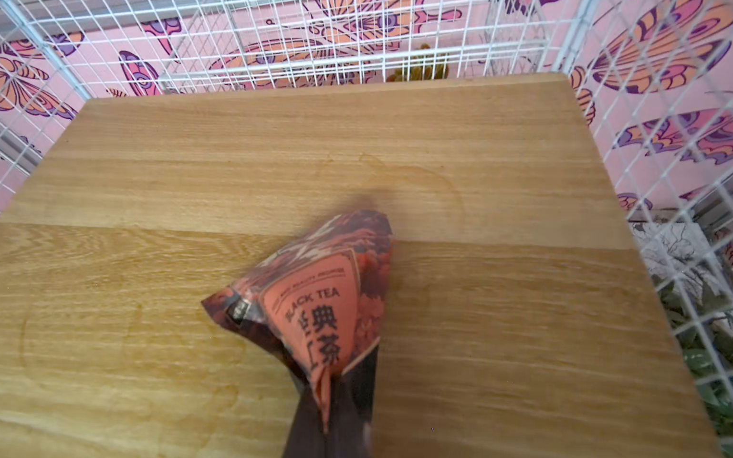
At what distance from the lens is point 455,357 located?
0.10 m

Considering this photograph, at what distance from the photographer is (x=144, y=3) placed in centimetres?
36.0

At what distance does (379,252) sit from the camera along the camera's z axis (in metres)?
0.11

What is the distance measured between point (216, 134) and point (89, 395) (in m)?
0.12

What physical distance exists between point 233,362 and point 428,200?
9.5cm

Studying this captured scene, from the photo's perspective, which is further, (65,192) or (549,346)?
(65,192)

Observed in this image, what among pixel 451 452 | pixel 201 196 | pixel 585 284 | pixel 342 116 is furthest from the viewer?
pixel 342 116

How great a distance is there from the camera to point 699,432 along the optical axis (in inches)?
3.77

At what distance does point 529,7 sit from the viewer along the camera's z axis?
0.34 meters

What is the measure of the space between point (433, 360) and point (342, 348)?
0.03 m

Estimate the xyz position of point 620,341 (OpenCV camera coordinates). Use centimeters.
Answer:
(7.4, 3.1, 10.8)

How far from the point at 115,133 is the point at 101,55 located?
362mm

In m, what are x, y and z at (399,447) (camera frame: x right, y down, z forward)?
(0.008, 0.056, 0.092)

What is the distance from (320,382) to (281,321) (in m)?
0.02

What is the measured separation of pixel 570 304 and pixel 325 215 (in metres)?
0.09

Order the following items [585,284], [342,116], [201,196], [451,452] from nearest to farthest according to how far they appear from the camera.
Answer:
1. [451,452]
2. [585,284]
3. [201,196]
4. [342,116]

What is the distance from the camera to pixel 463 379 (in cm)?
10.2

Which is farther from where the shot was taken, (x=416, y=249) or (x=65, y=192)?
(x=65, y=192)

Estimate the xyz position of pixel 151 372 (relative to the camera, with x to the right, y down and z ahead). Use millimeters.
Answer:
(-76, 47, 105)

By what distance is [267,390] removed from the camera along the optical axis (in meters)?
0.10

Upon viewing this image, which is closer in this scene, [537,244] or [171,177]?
[537,244]

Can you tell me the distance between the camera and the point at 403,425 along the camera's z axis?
0.312 ft

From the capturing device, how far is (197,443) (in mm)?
93
